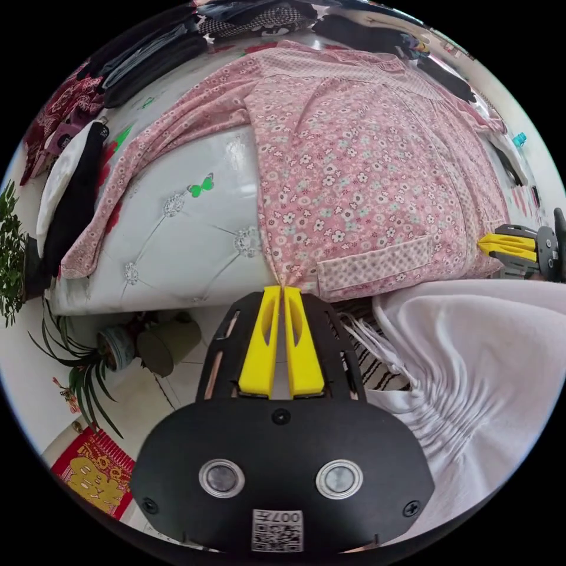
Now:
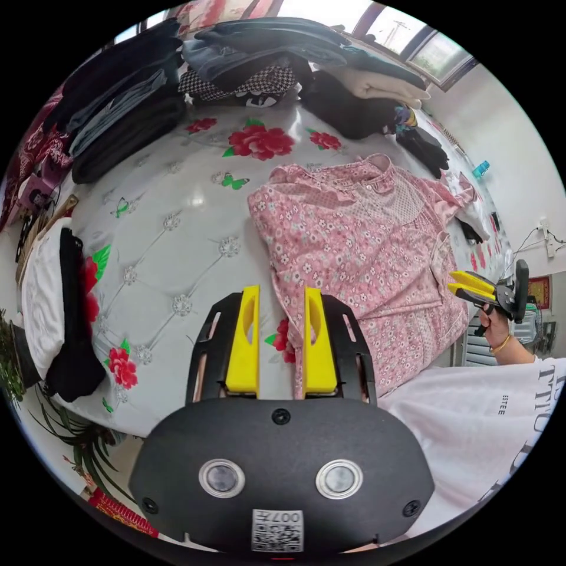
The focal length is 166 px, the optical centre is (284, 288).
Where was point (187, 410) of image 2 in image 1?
on the gripper
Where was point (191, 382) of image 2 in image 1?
on the gripper
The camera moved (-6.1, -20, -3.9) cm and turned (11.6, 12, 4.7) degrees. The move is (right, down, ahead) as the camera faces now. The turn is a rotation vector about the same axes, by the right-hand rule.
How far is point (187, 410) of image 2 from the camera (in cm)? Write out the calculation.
Match in image 1: it moves with the camera, so can't triangulate
Estimated depth ≈ 4.4 cm
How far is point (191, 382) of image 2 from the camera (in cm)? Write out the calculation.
Match in image 1: it moves with the camera, so can't triangulate
Estimated depth ≈ 6.0 cm
